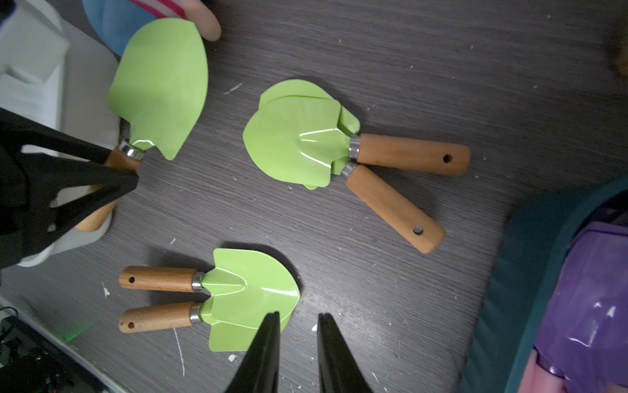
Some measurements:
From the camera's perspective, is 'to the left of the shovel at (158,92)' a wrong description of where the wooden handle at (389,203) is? yes
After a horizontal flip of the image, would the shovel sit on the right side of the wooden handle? yes
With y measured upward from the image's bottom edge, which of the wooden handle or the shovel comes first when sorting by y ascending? the wooden handle
